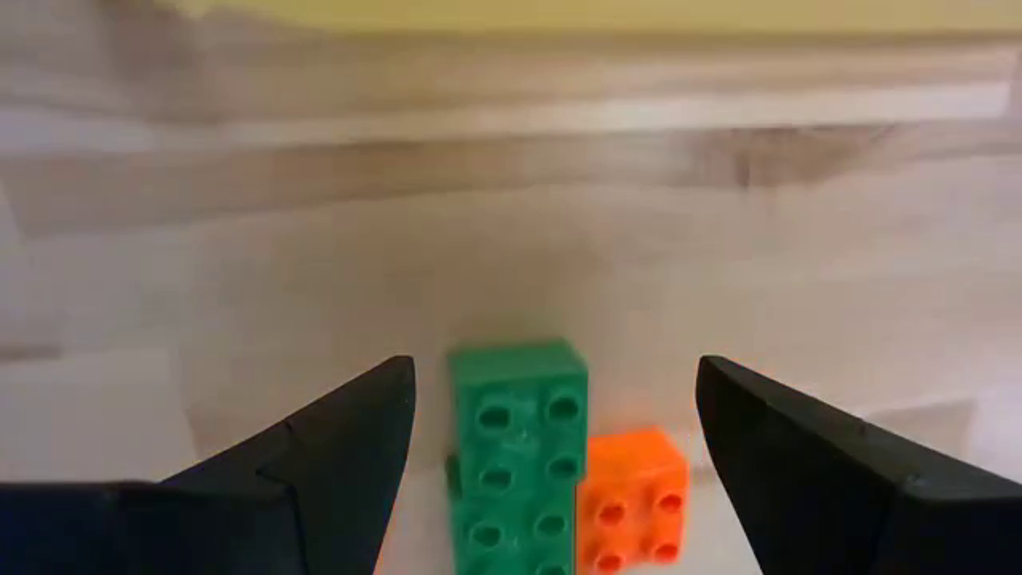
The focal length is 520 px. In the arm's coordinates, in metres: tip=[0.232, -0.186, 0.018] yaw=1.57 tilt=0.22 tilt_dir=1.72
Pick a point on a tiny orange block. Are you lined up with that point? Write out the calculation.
Tiny orange block: at (633, 487)
Spot straight below the gripper: (540, 349)
Gap right in the image ≈ 0.024 m
Gap up in the image ≈ -0.039 m
Image right, in the arm's axes = (cos(yaw), sin(yaw)) = (cos(1.57), sin(1.57)) = (0.001, 1.000)
Image up, in the arm's axes = (-sin(yaw), cos(yaw)) = (-1.000, 0.001)
Move = gap right · image right + gap up · image up = 0.024 · (0.001, 1.000) + (-0.039) · (-1.000, 0.001) = (0.039, 0.024) m
Target = tip + move = (0.232, -0.186) + (0.039, 0.024) = (0.271, -0.162) m
Distance to move = √(0.039² + 0.024²) = 0.046 m
Lined up (within 0.02 m)? 0.046 ≥ 0.02, so no
